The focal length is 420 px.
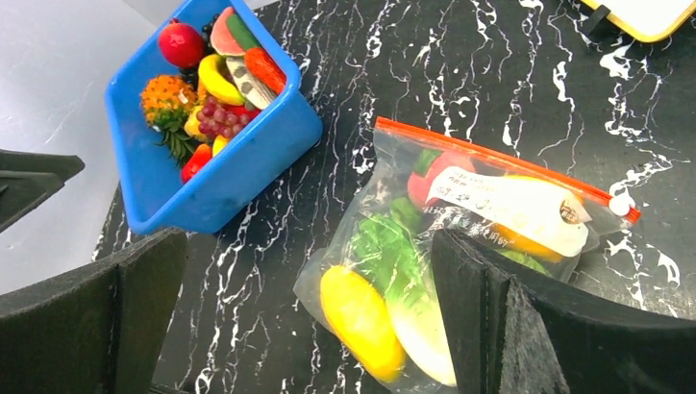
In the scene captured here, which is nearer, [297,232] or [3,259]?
[297,232]

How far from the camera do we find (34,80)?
73.3 centimetres

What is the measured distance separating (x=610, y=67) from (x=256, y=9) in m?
0.649

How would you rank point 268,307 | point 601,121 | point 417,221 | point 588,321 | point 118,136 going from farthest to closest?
1. point 118,136
2. point 268,307
3. point 601,121
4. point 417,221
5. point 588,321

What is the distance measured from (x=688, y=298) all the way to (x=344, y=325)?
286 millimetres

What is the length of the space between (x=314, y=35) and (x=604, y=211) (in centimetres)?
53.3

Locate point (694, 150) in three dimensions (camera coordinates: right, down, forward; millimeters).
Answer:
(312, -42, 383)

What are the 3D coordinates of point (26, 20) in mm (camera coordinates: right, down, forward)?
(-590, -323, 726)

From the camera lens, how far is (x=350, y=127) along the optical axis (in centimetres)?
58.9

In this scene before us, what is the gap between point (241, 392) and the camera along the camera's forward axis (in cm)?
51.7

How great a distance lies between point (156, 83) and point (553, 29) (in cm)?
62.2

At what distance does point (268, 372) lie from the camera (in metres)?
0.509

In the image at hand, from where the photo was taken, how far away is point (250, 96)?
2.001ft

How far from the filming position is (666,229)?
37.2cm

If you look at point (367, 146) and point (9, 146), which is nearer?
point (367, 146)

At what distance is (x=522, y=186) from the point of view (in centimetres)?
36.0

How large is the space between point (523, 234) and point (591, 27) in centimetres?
25.7

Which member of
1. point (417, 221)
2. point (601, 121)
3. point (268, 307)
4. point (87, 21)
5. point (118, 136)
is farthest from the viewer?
point (87, 21)

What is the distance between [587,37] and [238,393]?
588mm

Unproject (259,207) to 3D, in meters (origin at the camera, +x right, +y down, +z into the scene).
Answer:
(-0.133, 0.015, 0.618)

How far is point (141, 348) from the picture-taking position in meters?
0.108

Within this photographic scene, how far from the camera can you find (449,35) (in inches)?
22.27

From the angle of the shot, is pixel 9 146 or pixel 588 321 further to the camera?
pixel 9 146
